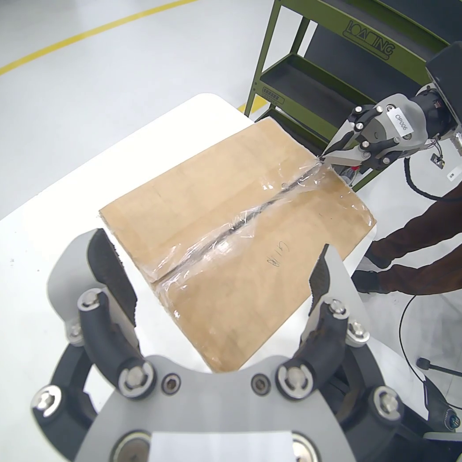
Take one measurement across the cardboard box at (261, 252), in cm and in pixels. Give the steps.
Real size ≈ 24.0 cm
Endpoints: (188, 159), (301, 304)
Size in pixels = √((301 - 188)² + (304 - 159)²) = 184 px
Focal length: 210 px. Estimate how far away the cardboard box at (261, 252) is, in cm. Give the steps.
Depth = focal length · real size / size in pixels = 210 · 24.0 / 184 = 27.4 cm
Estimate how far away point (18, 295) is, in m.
0.350
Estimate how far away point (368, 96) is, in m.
1.011
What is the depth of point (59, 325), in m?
0.344
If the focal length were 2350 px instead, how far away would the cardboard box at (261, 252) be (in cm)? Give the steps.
Depth = focal length · real size / size in pixels = 2350 · 24.0 / 184 = 306.5 cm
